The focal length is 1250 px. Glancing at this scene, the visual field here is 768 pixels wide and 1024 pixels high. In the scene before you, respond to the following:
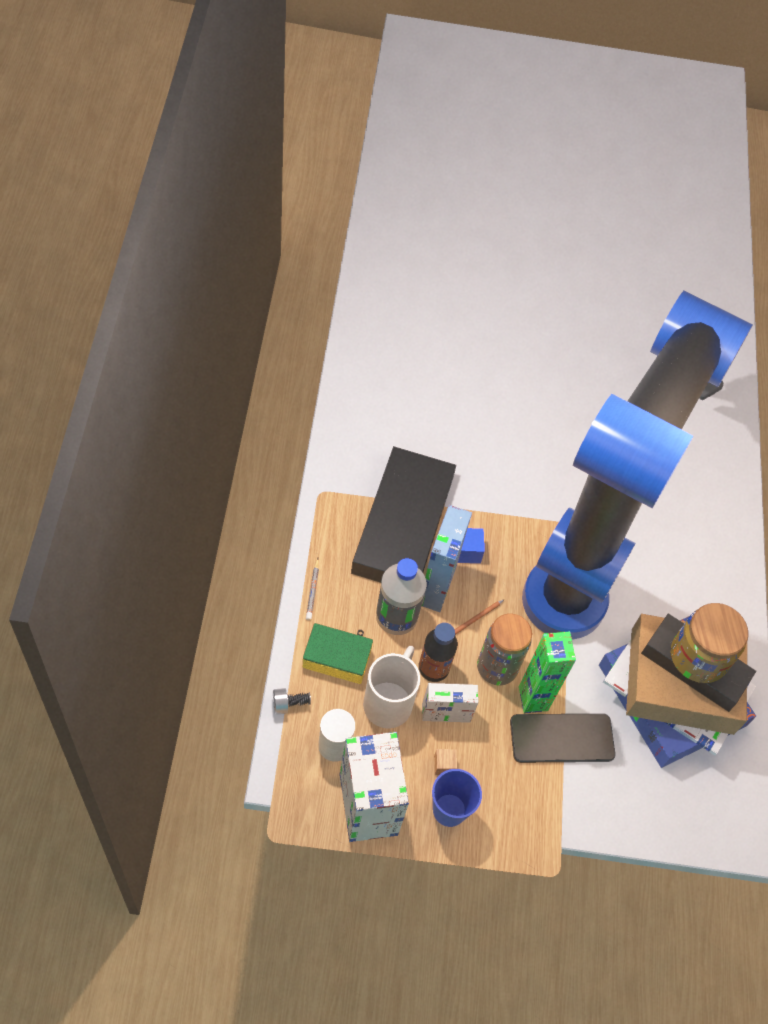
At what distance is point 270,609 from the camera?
2.861 m

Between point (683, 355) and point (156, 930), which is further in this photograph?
point (156, 930)

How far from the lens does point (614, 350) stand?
2.269 m

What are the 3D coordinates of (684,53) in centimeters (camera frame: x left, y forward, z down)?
(-89.9, 372.6, -137.1)

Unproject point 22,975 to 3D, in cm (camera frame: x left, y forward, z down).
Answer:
(70.4, 242.4, 90.2)

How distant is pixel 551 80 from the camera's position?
2.617 meters

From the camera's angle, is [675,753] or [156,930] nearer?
[675,753]

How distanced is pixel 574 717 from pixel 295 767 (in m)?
0.429

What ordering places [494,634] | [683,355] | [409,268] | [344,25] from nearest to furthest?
[683,355], [494,634], [409,268], [344,25]

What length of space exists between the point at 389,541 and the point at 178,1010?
1.097 metres

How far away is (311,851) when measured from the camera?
102.06 inches

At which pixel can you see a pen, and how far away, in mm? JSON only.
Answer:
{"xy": [478, 616], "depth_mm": 1966}

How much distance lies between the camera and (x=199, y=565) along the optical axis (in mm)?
2634

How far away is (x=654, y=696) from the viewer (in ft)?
5.934

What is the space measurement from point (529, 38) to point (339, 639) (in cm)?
149.3

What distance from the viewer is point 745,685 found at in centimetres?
179.1

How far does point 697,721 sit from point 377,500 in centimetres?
60.2

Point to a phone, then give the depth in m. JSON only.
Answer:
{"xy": [562, 738], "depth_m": 1.875}

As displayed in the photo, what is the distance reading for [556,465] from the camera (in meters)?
2.132
